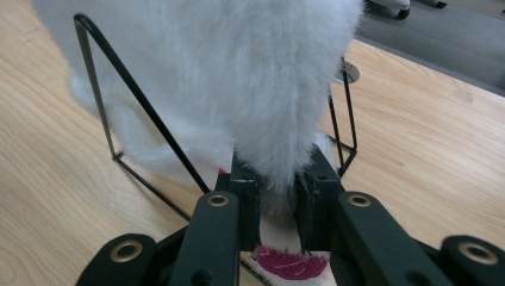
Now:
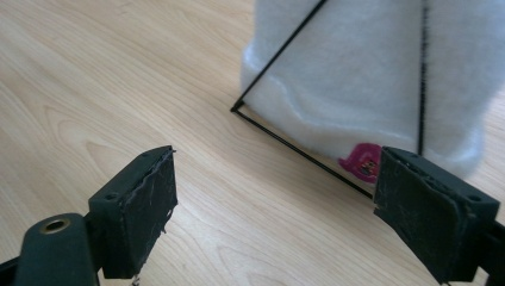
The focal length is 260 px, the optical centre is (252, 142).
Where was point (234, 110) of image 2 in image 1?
[115, 158]
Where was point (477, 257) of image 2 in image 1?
on the gripper
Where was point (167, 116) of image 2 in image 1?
[43, 168]
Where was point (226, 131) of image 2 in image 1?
[102, 184]
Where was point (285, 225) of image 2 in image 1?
out of view
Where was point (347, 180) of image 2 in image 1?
hidden
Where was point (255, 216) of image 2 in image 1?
out of view
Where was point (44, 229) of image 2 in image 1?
on the gripper
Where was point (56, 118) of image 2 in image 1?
out of view
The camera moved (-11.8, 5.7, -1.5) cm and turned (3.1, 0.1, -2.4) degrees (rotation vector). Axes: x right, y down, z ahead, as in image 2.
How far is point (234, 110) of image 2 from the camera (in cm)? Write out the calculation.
Match in image 1: (115, 158)
Lens distortion: small
Without the rotation = (115, 158) rotated by (-3.1, -0.1, 2.4) degrees = (113, 166)
Shift in x = 113 − 234 = -121 px
Pixels from centre = 113 − 252 = -139 px
Depth = (focal length × move right − pixels from centre × move ahead) ÷ shift = (260 × (-11.8) − (-139) × (-1.5)) ÷ (-121) = (-3068 − 208.5) ÷ (-121) = -3276.5 ÷ (-121) = 27.1 cm
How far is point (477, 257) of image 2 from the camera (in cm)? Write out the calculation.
Match in image 1: it moves with the camera, so can't triangulate
Depth by eye ≈ 6.3 cm
